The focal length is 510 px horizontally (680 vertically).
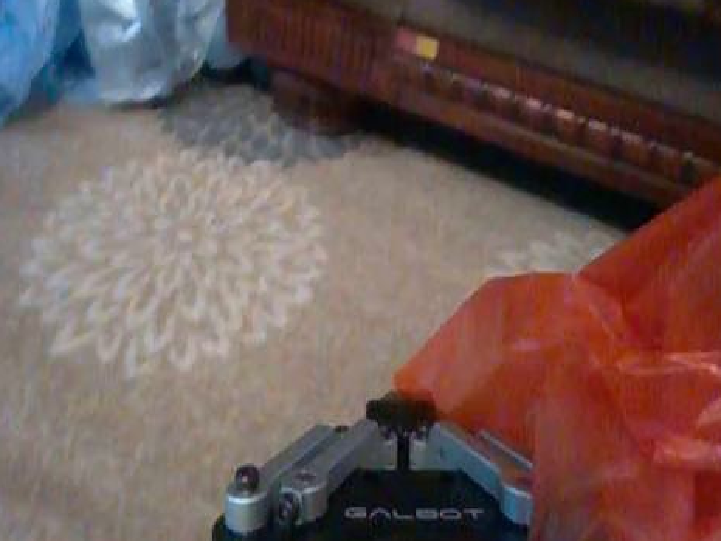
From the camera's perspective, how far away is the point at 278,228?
2.056ft

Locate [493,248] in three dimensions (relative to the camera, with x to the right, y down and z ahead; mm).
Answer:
(173, -22, 650)

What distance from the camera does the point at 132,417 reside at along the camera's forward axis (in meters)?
0.436

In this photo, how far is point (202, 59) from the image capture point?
0.778 meters

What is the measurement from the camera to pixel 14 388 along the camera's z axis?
44.1 centimetres

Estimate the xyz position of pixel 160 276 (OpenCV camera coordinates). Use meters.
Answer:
(-0.215, 0.005, 0.549)

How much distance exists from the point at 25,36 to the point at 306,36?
387mm

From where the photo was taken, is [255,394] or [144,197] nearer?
[255,394]

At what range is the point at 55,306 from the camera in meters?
0.505

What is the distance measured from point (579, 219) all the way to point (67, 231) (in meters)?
0.664

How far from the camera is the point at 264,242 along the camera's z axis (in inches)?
23.84

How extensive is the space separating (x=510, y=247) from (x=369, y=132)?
0.285 metres

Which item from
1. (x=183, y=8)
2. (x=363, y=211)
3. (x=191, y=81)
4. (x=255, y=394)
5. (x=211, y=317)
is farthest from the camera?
(x=191, y=81)

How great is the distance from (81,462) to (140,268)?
18.8 centimetres

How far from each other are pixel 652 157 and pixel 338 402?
0.426 metres

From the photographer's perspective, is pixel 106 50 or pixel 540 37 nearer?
pixel 540 37

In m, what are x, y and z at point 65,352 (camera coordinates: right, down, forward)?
(-0.271, 0.056, 0.471)

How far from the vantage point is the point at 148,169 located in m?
0.680

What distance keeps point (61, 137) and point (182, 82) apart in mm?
178

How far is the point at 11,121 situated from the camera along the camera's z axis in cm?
71.3

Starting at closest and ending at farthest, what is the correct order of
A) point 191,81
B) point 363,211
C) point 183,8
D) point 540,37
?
point 540,37, point 363,211, point 183,8, point 191,81

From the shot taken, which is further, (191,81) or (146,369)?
(191,81)

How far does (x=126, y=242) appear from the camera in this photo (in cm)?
57.8
